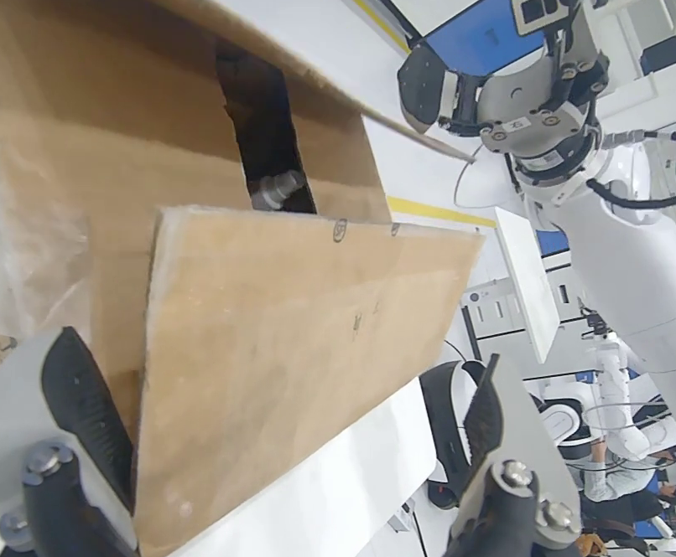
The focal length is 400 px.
Query: Which is the far one, point (277, 497) or point (418, 496)? Return JSON.
Result: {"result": "point (418, 496)"}
Query: Is point (231, 531) or point (376, 424) the nearer one? Return JSON.
Result: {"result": "point (231, 531)"}
Query: What's the depth of point (265, 507) in this frame, in centimetres? Return JSON.
Result: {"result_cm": 36.2}
Query: How far from point (418, 496) is point (231, 531), in centimetres? Return JSON.
Result: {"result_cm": 173.9}
